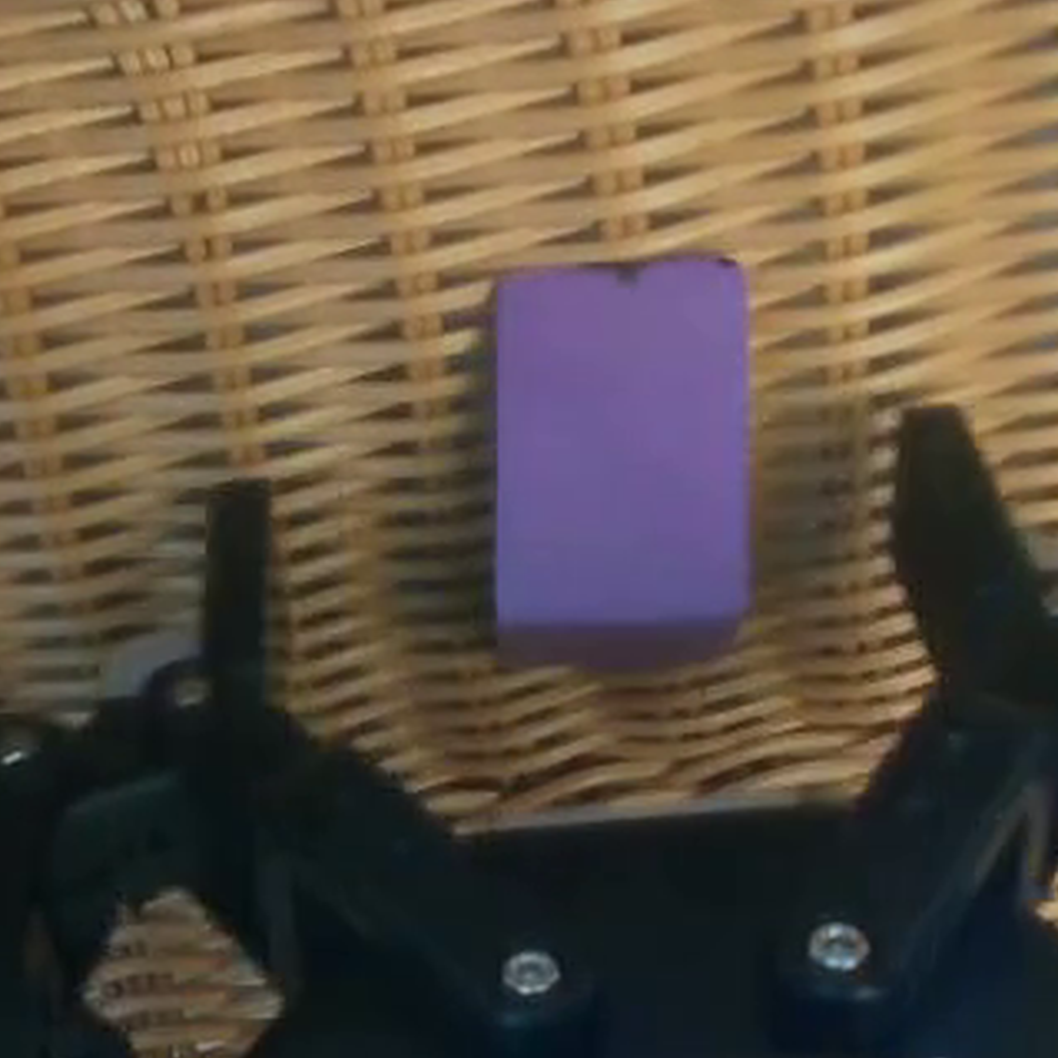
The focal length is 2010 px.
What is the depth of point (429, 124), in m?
0.232
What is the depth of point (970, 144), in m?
0.237
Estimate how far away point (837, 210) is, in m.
0.242
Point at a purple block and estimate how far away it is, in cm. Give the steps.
Position in the image: (621, 369)
Edges: (621, 270), (621, 668)
Apparent span = 668 - 270 = 398 px
Actual span ~ 5.0 cm
Distance = focal length * actual span / apparent span = 2010 * 5.0 / 398 = 25.3 cm
